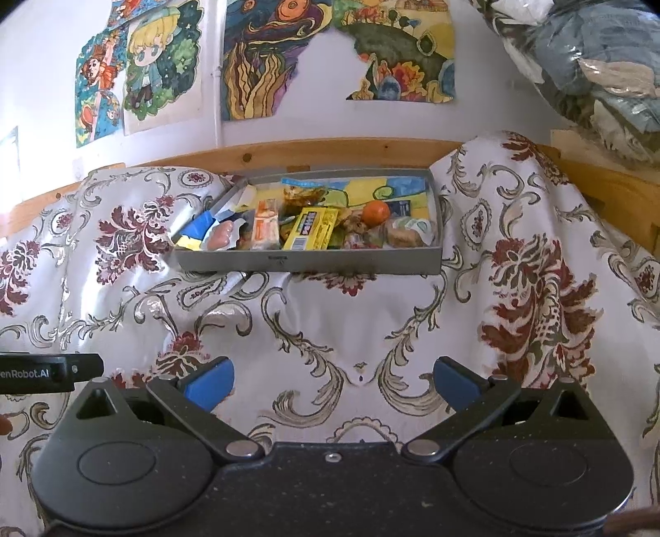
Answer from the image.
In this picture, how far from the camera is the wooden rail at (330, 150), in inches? 22
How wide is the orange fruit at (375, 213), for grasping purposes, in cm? 4
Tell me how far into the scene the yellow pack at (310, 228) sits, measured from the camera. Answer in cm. 38
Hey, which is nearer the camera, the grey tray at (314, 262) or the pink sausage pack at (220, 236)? grey tray
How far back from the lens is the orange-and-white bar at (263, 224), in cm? 41
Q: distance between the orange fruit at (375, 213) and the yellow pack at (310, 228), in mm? 85
